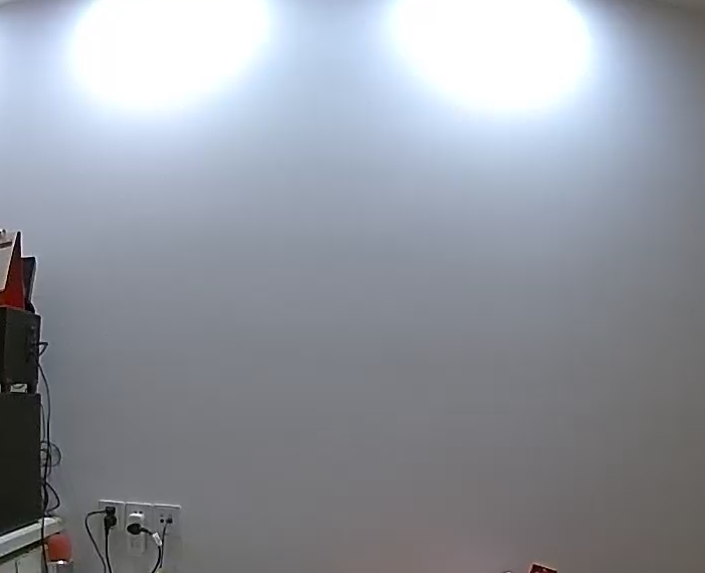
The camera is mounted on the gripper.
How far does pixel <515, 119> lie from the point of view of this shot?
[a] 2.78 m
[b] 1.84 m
[b] 1.84 m
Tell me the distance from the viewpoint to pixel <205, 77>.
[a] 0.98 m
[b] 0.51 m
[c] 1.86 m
[c] 1.86 m
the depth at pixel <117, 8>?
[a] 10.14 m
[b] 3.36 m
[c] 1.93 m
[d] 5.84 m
[c] 1.93 m
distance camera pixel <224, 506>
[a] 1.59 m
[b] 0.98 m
[a] 1.59 m
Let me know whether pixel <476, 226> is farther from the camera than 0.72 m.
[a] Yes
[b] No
[a] Yes
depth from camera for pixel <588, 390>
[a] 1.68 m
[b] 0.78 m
[a] 1.68 m
